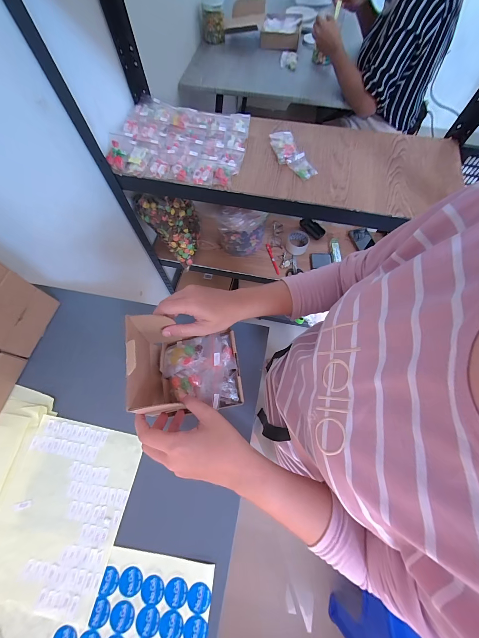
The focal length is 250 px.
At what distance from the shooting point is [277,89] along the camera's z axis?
109.6cm

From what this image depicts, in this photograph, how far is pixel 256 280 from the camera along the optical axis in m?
0.998

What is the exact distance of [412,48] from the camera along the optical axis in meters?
0.831

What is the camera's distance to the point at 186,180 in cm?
62.8

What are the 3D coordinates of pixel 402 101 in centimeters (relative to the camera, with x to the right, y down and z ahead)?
(68.1, -90.9, 102.9)

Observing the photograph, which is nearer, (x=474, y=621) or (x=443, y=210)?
(x=474, y=621)

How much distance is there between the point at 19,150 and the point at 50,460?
602 mm

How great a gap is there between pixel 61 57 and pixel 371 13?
1.469 meters

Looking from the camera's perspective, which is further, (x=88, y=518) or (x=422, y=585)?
(x=88, y=518)

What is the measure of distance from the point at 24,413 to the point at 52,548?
7.50 inches

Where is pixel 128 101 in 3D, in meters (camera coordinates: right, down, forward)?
(-0.308, -0.603, 0.685)

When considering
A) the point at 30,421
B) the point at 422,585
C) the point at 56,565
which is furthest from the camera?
the point at 30,421

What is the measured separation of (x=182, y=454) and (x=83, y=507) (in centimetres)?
22.1

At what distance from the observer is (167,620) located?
30.2 centimetres

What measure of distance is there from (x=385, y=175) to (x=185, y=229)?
2.035ft

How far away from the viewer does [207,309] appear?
31.9 cm

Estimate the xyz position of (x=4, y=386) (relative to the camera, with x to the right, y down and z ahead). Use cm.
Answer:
(-37.5, 10.8, 39.4)

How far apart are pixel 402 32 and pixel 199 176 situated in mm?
899

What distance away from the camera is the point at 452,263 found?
209mm

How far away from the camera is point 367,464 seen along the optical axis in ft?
0.680

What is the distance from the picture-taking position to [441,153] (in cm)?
68.8

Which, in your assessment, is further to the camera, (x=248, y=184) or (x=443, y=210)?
(x=248, y=184)

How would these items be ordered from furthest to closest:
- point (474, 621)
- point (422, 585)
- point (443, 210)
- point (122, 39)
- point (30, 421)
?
point (122, 39), point (30, 421), point (443, 210), point (422, 585), point (474, 621)
